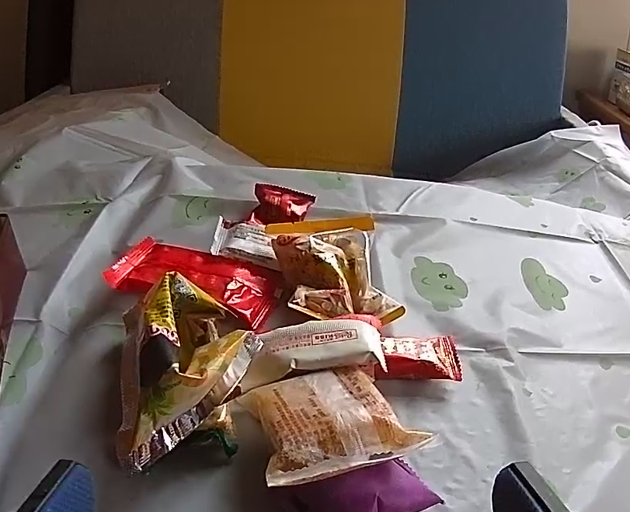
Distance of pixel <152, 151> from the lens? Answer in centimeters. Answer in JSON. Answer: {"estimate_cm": 57.9}
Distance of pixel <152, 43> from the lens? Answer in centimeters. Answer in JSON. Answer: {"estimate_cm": 94.5}
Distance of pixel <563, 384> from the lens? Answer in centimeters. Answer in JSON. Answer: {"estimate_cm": 28.0}
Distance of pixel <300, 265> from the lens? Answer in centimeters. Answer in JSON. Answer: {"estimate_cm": 32.8}
